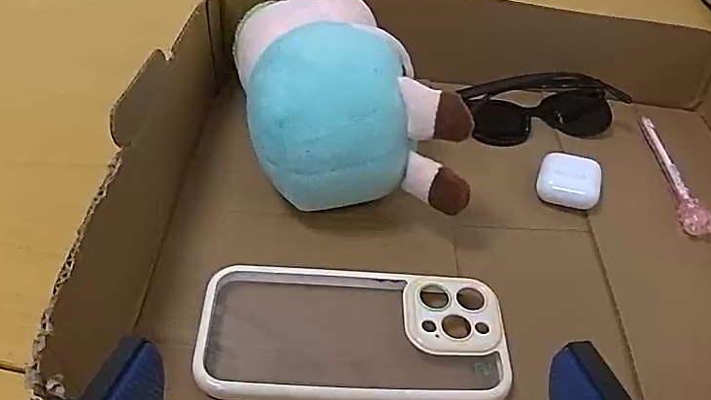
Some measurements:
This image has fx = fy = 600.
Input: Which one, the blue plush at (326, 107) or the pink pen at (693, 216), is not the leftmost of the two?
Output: the pink pen
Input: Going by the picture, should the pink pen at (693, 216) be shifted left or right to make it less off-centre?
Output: left
